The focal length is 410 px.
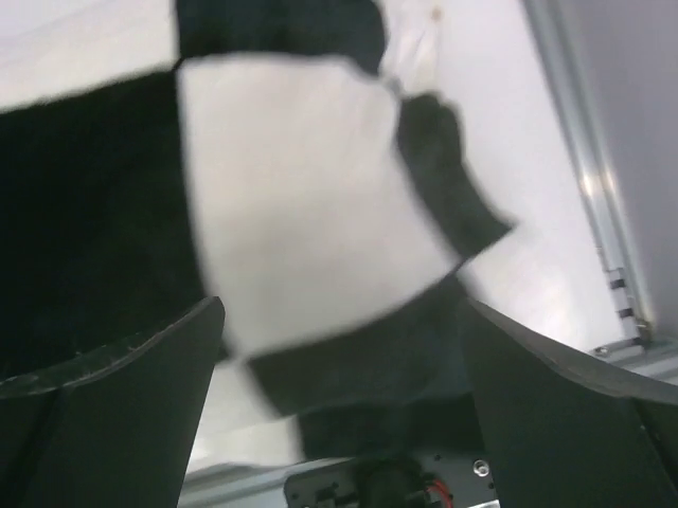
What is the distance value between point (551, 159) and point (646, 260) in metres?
0.14

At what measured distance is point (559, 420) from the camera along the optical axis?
7.8 cm

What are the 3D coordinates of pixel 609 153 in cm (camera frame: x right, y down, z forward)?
(27.3, -10.4, 40.2)

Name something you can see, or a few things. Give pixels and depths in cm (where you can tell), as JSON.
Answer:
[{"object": "pale table", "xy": [509, 118], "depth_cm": 40.9}, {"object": "grey metal rail", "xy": [593, 180], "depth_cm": 40.5}, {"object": "checkered pillowcase", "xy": [298, 202]}, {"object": "dark bracket", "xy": [392, 488], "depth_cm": 30.6}]

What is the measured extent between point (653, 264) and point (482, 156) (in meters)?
0.20

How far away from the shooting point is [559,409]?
78 millimetres

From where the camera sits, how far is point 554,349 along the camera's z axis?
9.2 centimetres

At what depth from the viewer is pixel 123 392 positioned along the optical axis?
83 millimetres

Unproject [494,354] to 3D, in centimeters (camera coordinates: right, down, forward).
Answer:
(4.3, 2.7, 11.2)

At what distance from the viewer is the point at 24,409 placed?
0.190 ft

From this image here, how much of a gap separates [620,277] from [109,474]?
18.88 inches

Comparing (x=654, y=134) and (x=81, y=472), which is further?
(x=654, y=134)

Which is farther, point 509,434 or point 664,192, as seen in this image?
point 664,192

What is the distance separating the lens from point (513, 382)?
0.10 meters

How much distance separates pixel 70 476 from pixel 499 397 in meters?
0.10

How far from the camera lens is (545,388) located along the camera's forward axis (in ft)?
0.27

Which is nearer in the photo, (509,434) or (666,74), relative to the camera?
(509,434)

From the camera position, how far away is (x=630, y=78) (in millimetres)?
356
